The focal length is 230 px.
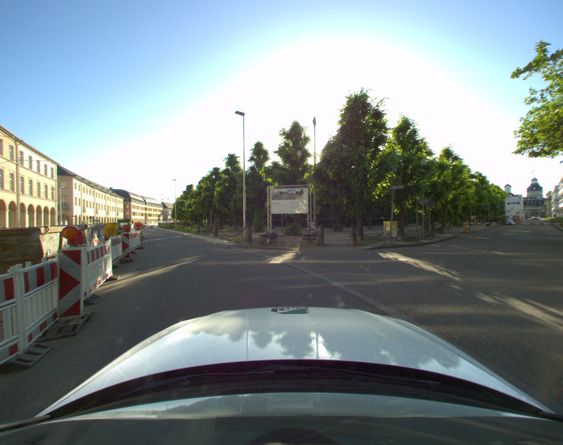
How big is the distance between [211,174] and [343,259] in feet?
108

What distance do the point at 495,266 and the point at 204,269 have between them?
895 cm

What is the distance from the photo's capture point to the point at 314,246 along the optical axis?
12.6m

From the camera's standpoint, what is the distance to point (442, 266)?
685 cm

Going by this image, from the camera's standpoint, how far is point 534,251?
950 centimetres

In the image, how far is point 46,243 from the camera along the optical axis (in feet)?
17.6

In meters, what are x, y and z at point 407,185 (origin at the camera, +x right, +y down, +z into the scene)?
(10.01, -2.86, 17.98)

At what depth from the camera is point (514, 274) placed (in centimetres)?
584

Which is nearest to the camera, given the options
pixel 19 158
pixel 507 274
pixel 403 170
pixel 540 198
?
pixel 507 274

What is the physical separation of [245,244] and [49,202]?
5276 cm

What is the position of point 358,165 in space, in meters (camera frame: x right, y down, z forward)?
(5.08, -3.71, 15.09)

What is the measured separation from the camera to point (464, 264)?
713 centimetres

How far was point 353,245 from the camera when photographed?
1279 centimetres

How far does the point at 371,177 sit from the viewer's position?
500 inches

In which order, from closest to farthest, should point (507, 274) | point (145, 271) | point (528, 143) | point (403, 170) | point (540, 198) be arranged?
1. point (507, 274)
2. point (145, 271)
3. point (528, 143)
4. point (403, 170)
5. point (540, 198)

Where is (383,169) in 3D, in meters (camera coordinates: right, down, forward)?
(5.82, -3.00, 12.97)

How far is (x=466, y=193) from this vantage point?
87.1 feet

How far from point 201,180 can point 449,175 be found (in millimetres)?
38530

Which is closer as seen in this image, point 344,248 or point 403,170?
point 344,248

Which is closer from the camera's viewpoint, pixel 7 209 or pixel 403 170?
pixel 403 170

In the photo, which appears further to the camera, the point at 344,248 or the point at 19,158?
the point at 19,158

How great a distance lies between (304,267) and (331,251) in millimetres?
4157

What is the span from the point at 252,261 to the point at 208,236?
43.9 feet
